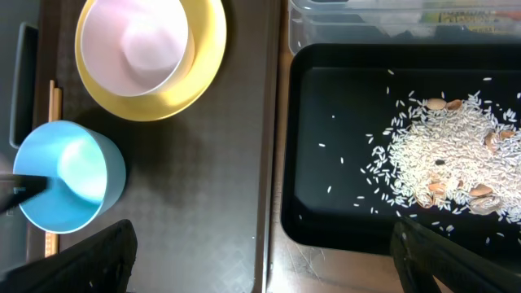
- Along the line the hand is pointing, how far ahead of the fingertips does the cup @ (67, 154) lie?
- 217 millimeters
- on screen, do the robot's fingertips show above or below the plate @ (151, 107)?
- below
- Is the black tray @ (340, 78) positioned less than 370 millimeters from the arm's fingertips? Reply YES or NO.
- YES
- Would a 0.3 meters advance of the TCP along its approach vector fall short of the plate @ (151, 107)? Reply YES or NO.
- NO
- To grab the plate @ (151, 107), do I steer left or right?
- left
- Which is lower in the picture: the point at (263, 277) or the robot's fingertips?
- the point at (263, 277)
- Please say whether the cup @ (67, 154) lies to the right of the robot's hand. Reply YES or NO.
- NO
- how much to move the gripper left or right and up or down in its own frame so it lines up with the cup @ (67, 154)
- 237 millimeters to the left, 74 millimeters down
